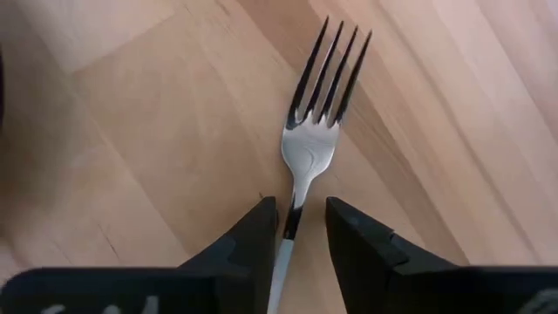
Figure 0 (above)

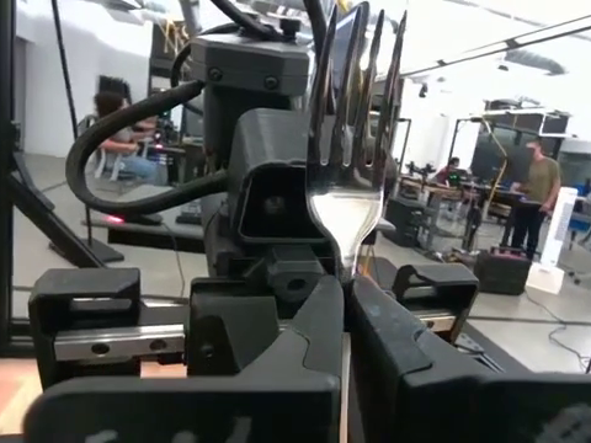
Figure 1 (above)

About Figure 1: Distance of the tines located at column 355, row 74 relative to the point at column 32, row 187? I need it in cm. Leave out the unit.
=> 51.2
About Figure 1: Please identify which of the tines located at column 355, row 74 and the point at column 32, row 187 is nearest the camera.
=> tines located at column 355, row 74
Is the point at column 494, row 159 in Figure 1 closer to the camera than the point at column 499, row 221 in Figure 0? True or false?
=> False
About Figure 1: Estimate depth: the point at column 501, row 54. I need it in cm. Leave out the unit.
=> 494.4
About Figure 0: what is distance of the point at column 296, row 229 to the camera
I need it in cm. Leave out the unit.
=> 11.5
